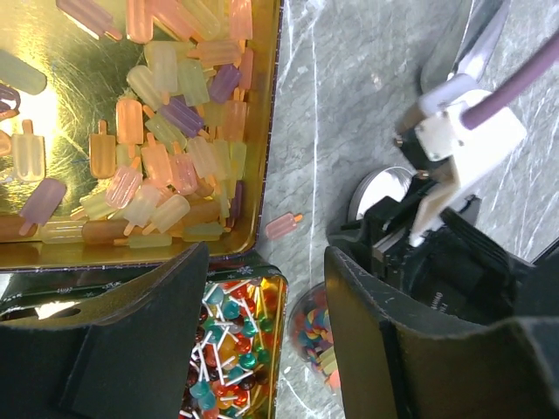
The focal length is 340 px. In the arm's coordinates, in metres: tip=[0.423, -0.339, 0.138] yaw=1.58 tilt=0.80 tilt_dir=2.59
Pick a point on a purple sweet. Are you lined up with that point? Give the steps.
Purple sweet: pixel (228, 78)
Going straight down, the gripper lands at: (198, 206)
Offset right in the image: about 0.022 m
Offset up in the image: about 0.087 m
Image right, in the arm's axes = (cos(yaw), sin(yaw)) = (cos(1.58), sin(1.58)) = (-0.009, 1.000)
Image up, in the arm's axes = (-sin(yaw), cos(yaw)) = (-1.000, -0.009)
Move = offset right * image right + offset up * image up = 0.022 * (-0.009, 1.000) + 0.087 * (-1.000, -0.009) = (-0.087, 0.021) m
New position = tip + move = (0.423, -0.339) + (-0.087, 0.021) = (0.336, -0.318) m
Distance to move = sqrt((-0.087)^2 + 0.021^2) = 0.089 m
Lined up (within 0.02 m)? 0.089 >= 0.02, so no
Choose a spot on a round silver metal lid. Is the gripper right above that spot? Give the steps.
Round silver metal lid: pixel (390, 182)
Going straight down, the gripper lands at: (198, 206)
Offset right in the image: about 0.193 m
Offset up in the image: about 0.005 m
Image right, in the arm's axes = (cos(yaw), sin(yaw)) = (cos(1.58), sin(1.58)) = (-0.009, 1.000)
Image up, in the arm's axes = (-sin(yaw), cos(yaw)) = (-1.000, -0.009)
Move = offset right * image right + offset up * image up = 0.193 * (-0.009, 1.000) + 0.005 * (-1.000, -0.009) = (-0.007, 0.193) m
New position = tip + move = (0.423, -0.339) + (-0.007, 0.193) = (0.416, -0.146) m
Distance to move = sqrt((-0.007)^2 + 0.193^2) = 0.193 m
Lined up (within 0.02 m)? 0.193 >= 0.02, so no
